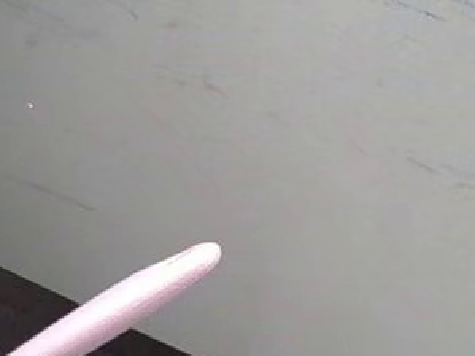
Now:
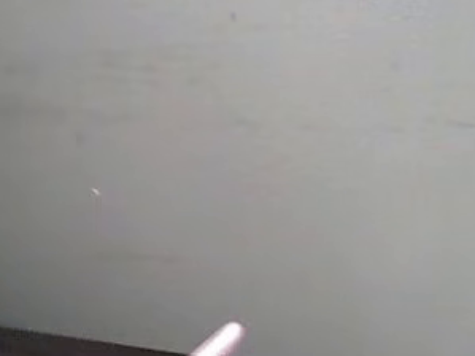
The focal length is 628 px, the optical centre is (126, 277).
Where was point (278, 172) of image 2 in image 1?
[227, 151]
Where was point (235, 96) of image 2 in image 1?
[211, 55]
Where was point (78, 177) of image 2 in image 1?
[16, 83]
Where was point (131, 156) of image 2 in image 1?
[80, 80]
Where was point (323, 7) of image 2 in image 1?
out of view
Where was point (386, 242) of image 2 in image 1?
[307, 259]
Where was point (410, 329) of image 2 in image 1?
[298, 352]
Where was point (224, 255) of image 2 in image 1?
[142, 219]
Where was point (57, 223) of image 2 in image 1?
out of view
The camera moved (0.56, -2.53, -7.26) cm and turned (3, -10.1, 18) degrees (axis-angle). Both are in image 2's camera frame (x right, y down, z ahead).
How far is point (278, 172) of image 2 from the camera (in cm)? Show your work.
Match in image 1: (227, 151)
Lens distortion: small
Corrected for the turn = (227, 151) rotated by (-3, 10.1, -18) degrees = (301, 137)
Disparity in y = 137 − 172 = -35 px
Pixels from centre = 137 − 277 = -140 px
Depth = (focal length × move down − pixels from centre × move ahead) ÷ disparity = (628 × (-2.53) − (-140) × (-7.26)) ÷ (-35) = (-1588.84 − 1016.4) ÷ (-35) = -2605.24 ÷ (-35) = 74.4 cm
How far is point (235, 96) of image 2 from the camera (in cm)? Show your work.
Match in image 1: (211, 55)
Lens distortion: small
Corrected for the turn = (211, 55) rotated by (-3, 10.1, -18) degrees = (253, 52)
Disparity in y = 52 − 96 = -44 px
Pixels from centre = 52 − 277 = -225 px
Depth = (focal length × move down − pixels from centre × move ahead) ÷ disparity = (628 × (-2.53) − (-225) × (-7.26)) ÷ (-44) = (-1588.84 − 1633.5) ÷ (-44) = -3222.34 ÷ (-44) = 73.2 cm
